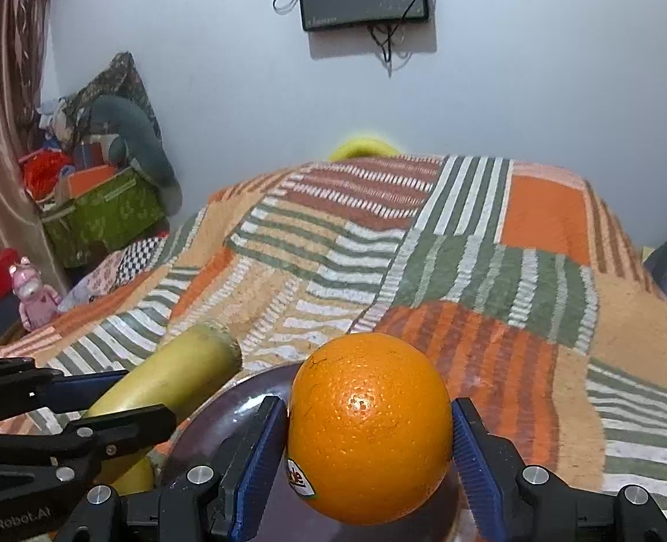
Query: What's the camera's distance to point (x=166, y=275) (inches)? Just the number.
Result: 18.2
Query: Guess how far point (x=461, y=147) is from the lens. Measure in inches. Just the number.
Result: 42.6
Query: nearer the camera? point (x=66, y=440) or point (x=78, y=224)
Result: point (x=66, y=440)
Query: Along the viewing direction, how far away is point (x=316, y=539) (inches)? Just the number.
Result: 6.2
